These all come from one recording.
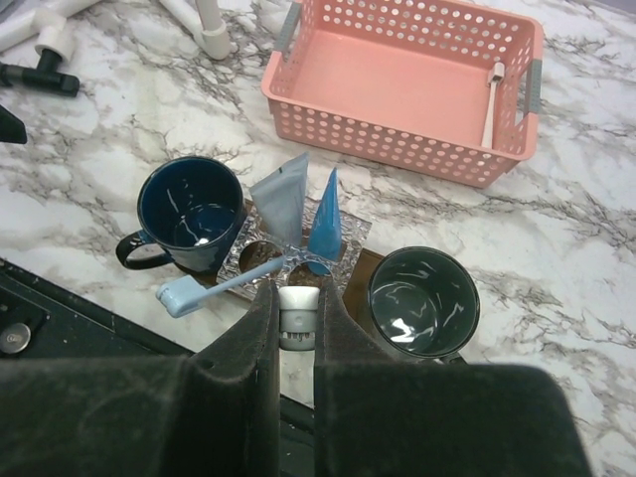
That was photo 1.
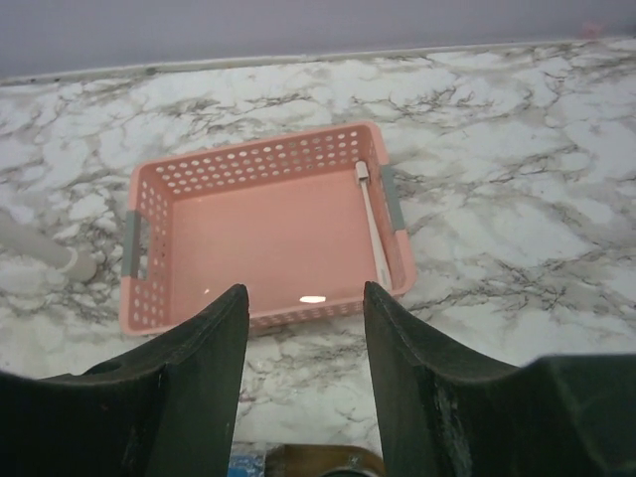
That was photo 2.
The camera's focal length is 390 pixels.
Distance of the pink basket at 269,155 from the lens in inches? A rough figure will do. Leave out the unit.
19
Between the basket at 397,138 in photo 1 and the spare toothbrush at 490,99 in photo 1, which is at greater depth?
spare toothbrush
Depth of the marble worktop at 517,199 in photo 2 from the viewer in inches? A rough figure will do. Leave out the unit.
19
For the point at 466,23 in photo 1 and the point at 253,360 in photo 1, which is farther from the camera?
point at 466,23 in photo 1
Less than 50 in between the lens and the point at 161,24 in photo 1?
yes
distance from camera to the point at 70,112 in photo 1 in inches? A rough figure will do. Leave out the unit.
19
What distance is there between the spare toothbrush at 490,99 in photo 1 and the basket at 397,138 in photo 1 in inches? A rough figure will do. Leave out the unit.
7
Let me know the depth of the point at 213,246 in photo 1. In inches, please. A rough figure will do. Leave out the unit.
13
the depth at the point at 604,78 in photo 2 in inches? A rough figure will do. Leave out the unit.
21
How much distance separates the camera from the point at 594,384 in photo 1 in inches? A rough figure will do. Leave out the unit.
16
